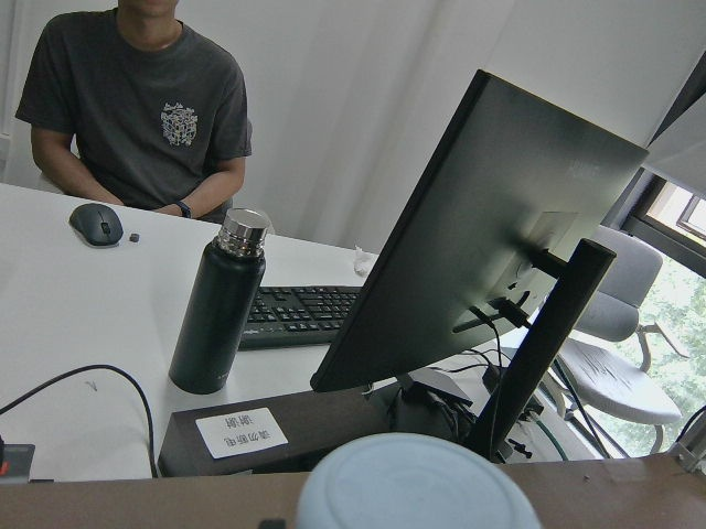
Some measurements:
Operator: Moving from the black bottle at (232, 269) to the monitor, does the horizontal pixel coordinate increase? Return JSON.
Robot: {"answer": "yes"}
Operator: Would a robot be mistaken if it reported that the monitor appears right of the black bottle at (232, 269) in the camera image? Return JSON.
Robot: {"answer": "no"}
